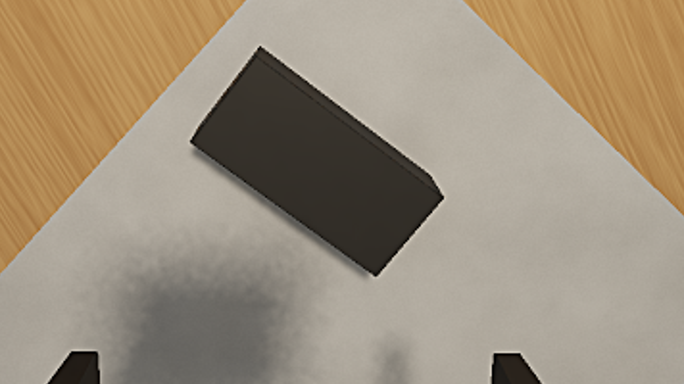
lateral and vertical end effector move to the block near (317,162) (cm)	right: 0.8, up: 1.3
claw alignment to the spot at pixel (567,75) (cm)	right: 11.2, up: 4.0
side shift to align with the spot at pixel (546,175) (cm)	right: 10.5
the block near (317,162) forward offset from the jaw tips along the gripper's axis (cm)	11.2
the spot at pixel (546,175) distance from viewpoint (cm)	28.7
